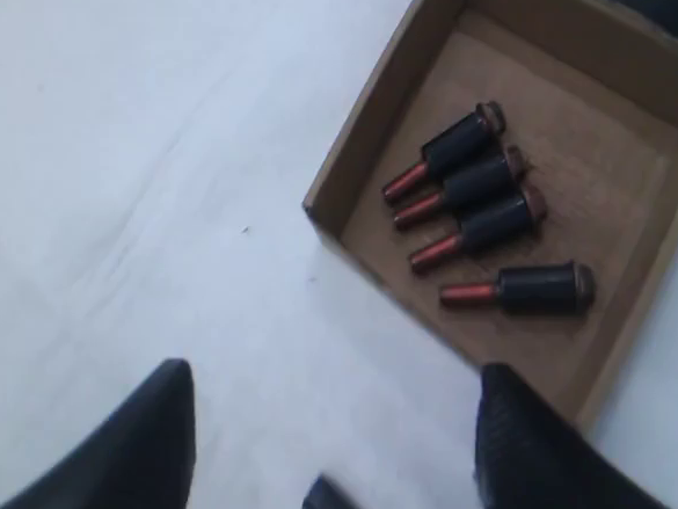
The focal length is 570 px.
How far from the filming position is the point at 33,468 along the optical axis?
313 mm

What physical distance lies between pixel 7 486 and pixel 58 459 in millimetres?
31

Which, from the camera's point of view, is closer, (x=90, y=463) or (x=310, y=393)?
(x=90, y=463)

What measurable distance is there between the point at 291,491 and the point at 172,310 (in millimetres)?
113

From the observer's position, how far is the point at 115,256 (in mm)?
337

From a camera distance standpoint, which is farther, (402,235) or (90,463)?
(402,235)

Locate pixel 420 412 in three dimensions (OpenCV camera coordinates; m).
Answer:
(0.039, 0.075, 0.284)

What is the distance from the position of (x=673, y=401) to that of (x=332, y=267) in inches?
6.72

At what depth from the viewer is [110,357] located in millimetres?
321

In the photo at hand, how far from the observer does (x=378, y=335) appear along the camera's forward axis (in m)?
0.296

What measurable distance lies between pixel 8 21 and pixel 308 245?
0.907 feet

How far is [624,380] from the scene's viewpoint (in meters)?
0.273

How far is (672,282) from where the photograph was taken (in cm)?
28.0

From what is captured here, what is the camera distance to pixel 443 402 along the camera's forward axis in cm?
28.3

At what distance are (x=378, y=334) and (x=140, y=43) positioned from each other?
0.242 meters

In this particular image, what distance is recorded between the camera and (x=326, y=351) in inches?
11.79

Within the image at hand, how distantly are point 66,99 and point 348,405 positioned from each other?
0.262 meters

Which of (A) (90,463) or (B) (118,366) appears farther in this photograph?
(B) (118,366)

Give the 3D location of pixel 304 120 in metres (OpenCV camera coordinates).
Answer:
(-0.020, -0.078, 0.336)

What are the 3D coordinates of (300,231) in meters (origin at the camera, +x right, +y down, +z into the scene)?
(-0.021, -0.013, 0.320)

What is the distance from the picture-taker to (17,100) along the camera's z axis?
1.249 ft
